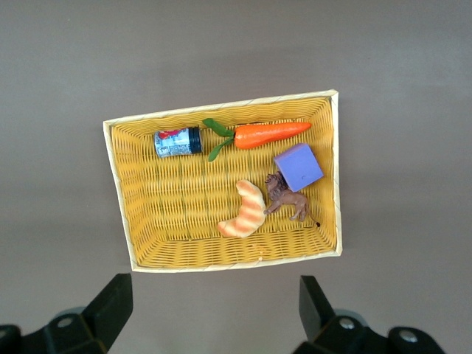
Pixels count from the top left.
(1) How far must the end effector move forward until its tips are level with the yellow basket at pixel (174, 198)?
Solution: Approx. 39.4 centimetres.
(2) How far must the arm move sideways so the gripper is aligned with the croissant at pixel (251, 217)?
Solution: Estimate: 4.0 centimetres right.
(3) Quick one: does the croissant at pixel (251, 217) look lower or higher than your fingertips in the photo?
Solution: In the photo, the croissant at pixel (251, 217) appears higher than the fingertips.
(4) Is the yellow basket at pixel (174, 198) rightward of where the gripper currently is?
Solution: nope
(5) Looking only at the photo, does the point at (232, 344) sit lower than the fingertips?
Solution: Yep.
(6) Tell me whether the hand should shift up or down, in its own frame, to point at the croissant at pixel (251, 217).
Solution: You'd move down.
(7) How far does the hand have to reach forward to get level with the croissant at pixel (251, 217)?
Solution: 35.8 centimetres or so.
